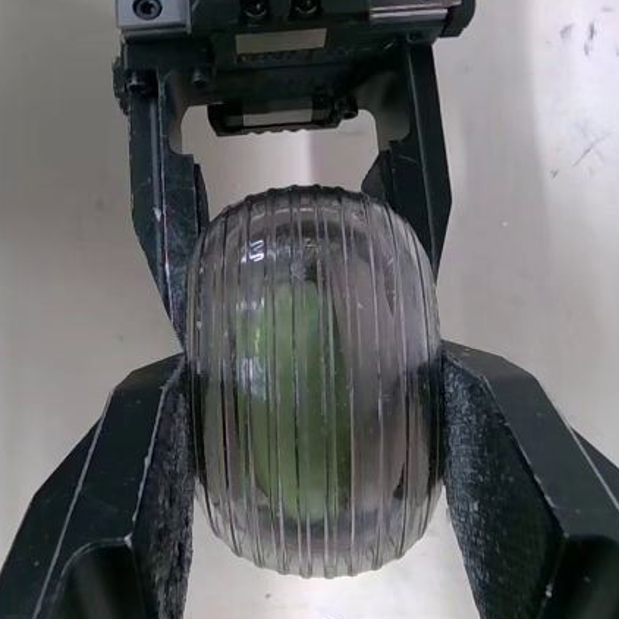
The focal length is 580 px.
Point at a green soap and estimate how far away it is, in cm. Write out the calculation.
Position in the image: (297, 376)
Edge pixels: (286, 283), (299, 520)
Apparent span = sqrt((299 - 286)^2 + (520 - 283)^2) = 237 px
Actual span ≈ 3.6 cm
Depth = focal length * actual span / apparent span = 580 * 3.6 / 237 = 8.8 cm
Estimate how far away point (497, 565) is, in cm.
7.0
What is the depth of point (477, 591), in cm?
7.8
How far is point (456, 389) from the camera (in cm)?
8.3
